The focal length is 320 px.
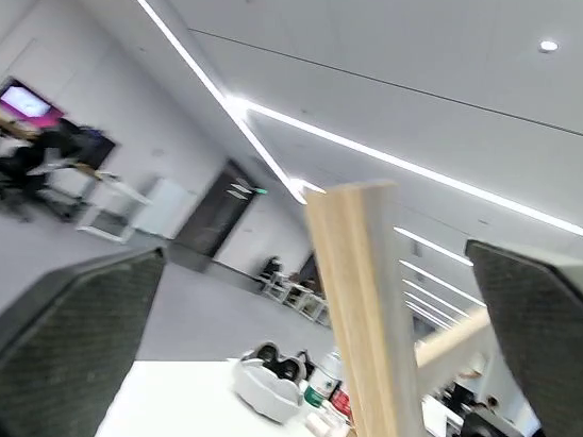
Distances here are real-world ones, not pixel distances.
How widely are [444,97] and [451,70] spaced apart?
258mm

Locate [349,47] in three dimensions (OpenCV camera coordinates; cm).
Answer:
(45.8, -134.2, 261.6)

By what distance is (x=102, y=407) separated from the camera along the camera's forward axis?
0.263 ft

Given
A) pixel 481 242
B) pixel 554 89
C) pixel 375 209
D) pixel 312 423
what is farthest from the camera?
pixel 554 89

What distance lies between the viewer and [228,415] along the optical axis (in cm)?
64.1

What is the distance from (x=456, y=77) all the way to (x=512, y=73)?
0.34m

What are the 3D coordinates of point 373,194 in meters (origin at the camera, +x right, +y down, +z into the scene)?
(0.032, -0.009, 0.122)

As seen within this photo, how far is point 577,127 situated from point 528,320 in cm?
278.1

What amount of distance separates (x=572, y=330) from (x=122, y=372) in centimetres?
10.9

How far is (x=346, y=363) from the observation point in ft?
0.48

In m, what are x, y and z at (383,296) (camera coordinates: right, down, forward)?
(0.038, 0.032, 0.131)

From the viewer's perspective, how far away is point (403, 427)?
14.3 centimetres

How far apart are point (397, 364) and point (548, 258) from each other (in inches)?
3.36

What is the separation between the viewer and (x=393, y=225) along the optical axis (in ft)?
0.42

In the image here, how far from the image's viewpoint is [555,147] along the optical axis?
2.30 meters

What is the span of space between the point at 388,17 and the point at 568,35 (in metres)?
1.03

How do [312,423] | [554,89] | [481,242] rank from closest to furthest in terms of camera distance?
[481,242] → [312,423] → [554,89]

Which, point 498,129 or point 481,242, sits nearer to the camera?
point 481,242

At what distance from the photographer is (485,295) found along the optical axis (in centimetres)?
9.4

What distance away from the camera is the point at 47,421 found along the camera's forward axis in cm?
6.4

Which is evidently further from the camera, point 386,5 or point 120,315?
point 386,5

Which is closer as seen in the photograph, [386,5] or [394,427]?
[394,427]

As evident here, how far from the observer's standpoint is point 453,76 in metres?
2.30
